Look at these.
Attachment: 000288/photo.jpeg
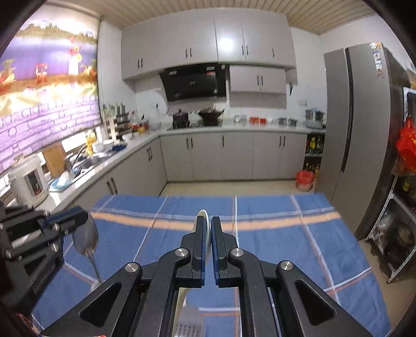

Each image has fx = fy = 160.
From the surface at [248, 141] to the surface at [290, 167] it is 0.74 metres.
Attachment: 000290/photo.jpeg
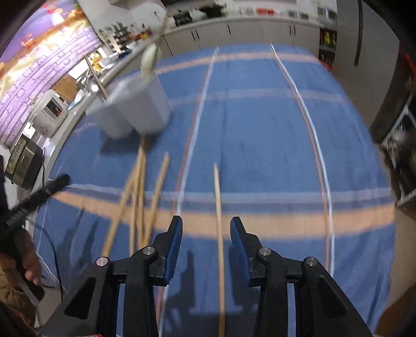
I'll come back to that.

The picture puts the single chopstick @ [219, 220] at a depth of 0.17 metres.
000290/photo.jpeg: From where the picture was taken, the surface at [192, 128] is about 0.25 metres away.
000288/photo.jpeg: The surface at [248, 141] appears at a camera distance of 1.90 metres.
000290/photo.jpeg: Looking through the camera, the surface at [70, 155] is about 0.35 metres away.
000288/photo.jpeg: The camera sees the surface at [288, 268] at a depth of 0.06 metres.
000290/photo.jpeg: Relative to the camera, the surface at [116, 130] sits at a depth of 0.27 metres.
